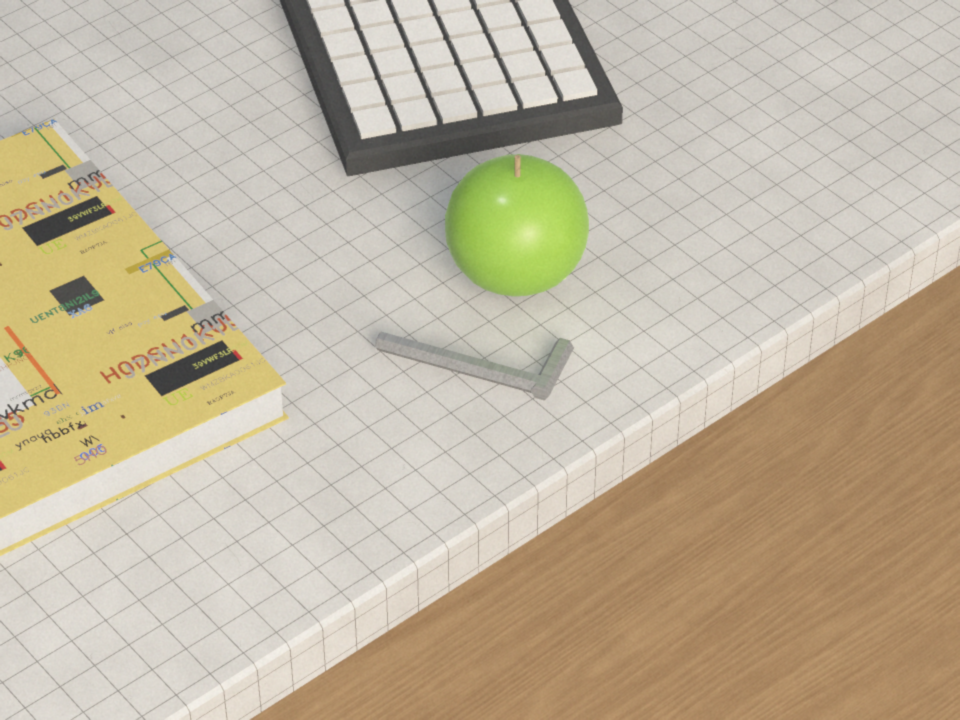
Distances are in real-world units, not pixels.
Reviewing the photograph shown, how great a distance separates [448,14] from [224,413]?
0.901ft

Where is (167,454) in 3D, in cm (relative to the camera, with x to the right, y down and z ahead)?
(-12.5, 3.8, 106.9)

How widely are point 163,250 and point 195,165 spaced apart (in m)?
0.082

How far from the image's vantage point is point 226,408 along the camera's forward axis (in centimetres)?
107.1

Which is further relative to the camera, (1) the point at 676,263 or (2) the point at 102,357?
(1) the point at 676,263

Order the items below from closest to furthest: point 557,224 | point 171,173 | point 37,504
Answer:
point 37,504, point 557,224, point 171,173

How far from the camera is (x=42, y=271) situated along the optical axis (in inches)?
44.40

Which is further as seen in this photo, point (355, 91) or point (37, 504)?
point (355, 91)

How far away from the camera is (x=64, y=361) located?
1090 millimetres

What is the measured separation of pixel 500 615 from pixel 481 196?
0.988 meters

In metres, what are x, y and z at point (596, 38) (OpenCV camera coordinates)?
(0.055, -0.153, 1.272)

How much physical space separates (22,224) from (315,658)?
249 millimetres

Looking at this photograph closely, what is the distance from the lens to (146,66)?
1.258 meters

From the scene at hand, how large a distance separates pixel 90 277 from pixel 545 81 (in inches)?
9.29

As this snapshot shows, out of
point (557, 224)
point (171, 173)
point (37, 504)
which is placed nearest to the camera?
point (37, 504)

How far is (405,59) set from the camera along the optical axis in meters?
1.234

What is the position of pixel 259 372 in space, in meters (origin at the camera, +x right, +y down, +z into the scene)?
(-0.090, 0.005, 1.086)

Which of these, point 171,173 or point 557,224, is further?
point 171,173

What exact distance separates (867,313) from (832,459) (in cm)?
102.3

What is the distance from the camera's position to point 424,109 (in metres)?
1.209

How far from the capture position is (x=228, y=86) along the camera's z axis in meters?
1.247

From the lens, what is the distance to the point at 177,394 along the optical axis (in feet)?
3.533

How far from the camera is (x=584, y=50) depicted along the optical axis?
124.3cm
